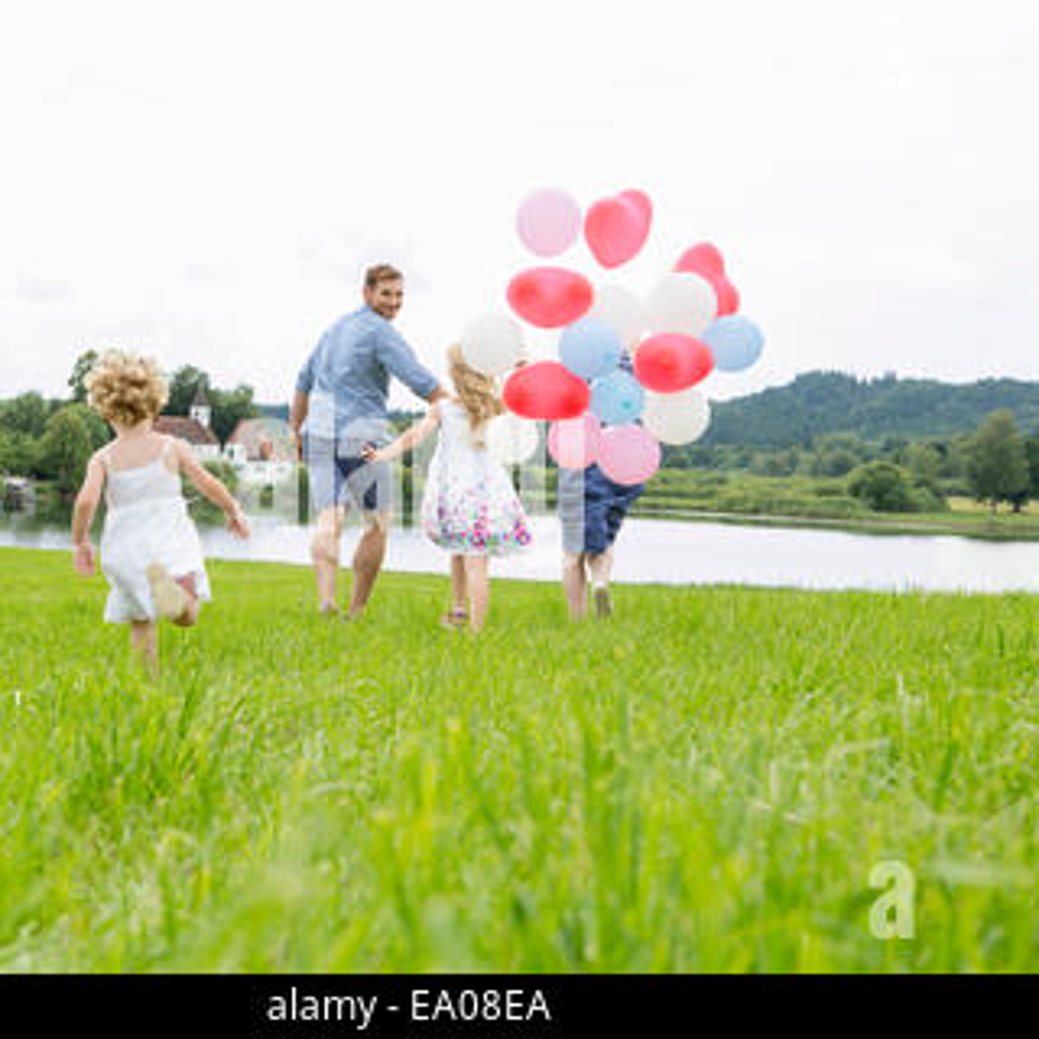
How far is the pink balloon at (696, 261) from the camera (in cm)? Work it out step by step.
Edges: (674, 265), (725, 265)
Actual size ≈ 30.8 cm
Apparent size = 725 − 674 = 51 px
Focal length ≈ 960 px
Distance from the camera = focal length × actual size ÷ apparent size = 960 × 30.8 ÷ 51 = 579.8 cm
